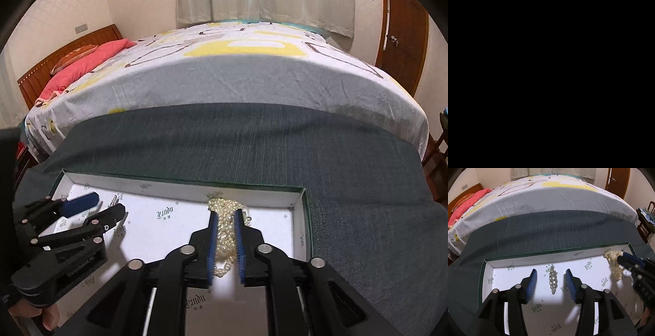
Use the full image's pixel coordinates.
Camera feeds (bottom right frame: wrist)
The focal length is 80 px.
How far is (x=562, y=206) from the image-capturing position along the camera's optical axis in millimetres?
270

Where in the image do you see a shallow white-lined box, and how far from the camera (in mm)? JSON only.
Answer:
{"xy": [520, 261], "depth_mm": 135}

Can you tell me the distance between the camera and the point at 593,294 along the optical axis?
0.213ft

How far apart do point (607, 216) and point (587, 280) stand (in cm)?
30.7

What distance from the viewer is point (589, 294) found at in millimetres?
65

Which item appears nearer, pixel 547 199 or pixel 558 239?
pixel 558 239

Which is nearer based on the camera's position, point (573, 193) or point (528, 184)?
point (573, 193)

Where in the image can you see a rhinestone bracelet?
(553, 281)

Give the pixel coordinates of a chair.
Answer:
(644, 222)

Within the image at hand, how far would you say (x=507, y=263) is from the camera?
134 mm

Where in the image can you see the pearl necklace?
(614, 263)

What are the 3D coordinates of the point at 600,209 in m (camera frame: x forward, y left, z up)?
(0.267, -0.215, 0.188)

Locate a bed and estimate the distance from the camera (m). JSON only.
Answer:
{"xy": [551, 193], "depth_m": 0.237}

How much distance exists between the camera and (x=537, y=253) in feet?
0.394

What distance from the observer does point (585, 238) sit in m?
0.192

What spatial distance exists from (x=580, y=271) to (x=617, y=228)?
0.856 feet

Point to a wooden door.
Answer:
[617,179]

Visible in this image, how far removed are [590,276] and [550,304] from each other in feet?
0.275

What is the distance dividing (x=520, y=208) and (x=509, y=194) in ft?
0.296

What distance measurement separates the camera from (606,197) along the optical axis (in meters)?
0.225

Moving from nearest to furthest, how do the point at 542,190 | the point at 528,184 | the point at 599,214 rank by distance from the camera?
the point at 542,190, the point at 599,214, the point at 528,184

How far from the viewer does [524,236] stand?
0.199 meters

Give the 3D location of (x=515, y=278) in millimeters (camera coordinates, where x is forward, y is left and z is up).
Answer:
(128, 66, -49)
